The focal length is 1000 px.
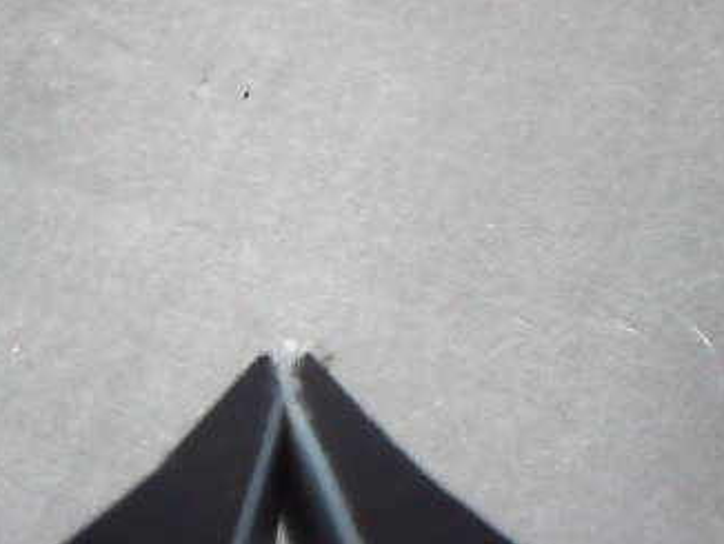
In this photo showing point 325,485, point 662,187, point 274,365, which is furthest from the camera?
point 662,187

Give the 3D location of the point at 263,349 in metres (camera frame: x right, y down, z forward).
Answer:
(-0.045, 0.035, 0.457)

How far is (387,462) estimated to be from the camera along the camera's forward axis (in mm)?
100

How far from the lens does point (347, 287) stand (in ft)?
1.537

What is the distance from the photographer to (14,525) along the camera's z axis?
0.428 meters

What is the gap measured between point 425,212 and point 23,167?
0.659ft

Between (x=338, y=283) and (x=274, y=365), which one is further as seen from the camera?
(x=338, y=283)

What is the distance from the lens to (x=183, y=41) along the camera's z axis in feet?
1.693

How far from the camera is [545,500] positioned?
43.6 cm

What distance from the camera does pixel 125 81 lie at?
1.665 feet

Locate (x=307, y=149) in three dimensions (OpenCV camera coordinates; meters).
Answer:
(-0.027, -0.061, 0.494)

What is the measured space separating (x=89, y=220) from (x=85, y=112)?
0.062m

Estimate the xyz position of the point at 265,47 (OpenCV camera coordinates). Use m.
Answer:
(-0.050, -0.118, 0.515)

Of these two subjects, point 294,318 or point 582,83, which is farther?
point 582,83

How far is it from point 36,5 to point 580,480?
1.193 feet

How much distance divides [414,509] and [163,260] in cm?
39.4

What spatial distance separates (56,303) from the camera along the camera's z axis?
46.4 centimetres

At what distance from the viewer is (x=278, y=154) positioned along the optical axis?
49.3 cm

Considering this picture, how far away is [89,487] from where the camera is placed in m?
0.434

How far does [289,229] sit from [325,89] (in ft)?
0.262

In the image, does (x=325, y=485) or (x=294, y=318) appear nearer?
(x=325, y=485)

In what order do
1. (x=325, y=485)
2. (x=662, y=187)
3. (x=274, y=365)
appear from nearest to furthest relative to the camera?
(x=325, y=485) < (x=274, y=365) < (x=662, y=187)

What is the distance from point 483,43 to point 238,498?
45.2 cm
